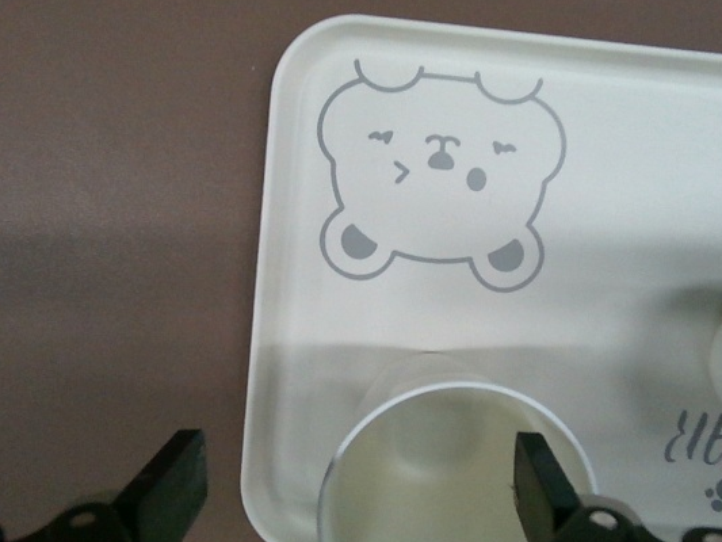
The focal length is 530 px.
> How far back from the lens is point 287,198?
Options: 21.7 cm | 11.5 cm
21.7 cm
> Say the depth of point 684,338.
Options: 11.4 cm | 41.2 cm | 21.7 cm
21.7 cm
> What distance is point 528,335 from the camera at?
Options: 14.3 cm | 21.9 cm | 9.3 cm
21.9 cm
